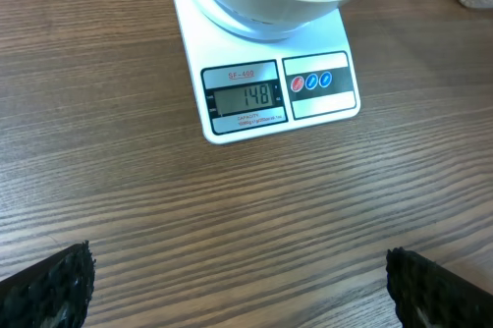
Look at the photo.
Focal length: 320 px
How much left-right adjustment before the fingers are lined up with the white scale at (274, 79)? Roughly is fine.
right by 22mm
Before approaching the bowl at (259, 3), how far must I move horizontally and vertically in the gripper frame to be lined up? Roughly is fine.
right by 7mm; up by 68mm
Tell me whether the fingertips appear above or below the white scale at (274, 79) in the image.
below
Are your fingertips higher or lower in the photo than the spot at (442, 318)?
higher
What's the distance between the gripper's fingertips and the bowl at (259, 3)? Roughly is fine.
173mm
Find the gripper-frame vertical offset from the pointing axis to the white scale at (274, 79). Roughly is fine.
up by 8mm
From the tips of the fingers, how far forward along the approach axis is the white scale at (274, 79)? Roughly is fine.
204mm
